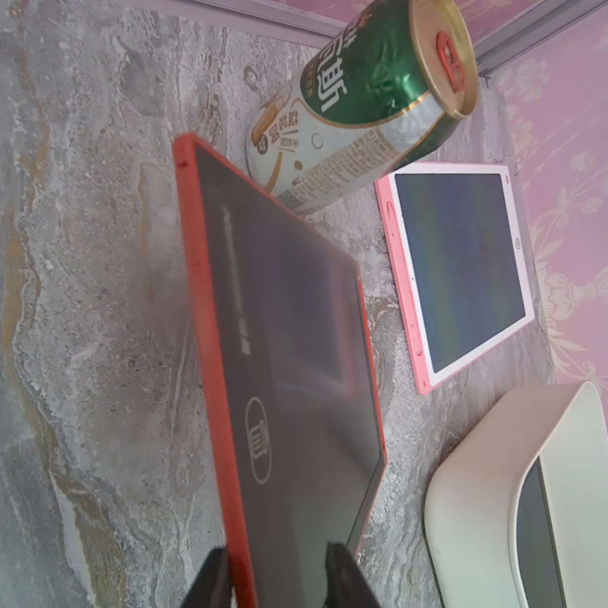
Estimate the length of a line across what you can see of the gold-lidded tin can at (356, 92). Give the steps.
Physical size: about 6.4 cm
Endpoints: (318, 53), (419, 158)
Size in pixels = sqrt((419 - 318)^2 + (158 - 53)^2) = 146 px
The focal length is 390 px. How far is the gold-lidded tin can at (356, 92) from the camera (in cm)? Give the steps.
Distance = focal length * physical size / size in pixels = 390 * 6.4 / 146 = 17.1 cm
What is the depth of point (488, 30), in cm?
49.8
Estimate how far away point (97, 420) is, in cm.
17.7
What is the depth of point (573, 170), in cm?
51.3
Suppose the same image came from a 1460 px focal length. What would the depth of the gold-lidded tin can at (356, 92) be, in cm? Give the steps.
Distance = focal length * physical size / size in pixels = 1460 * 6.4 / 146 = 64.0 cm
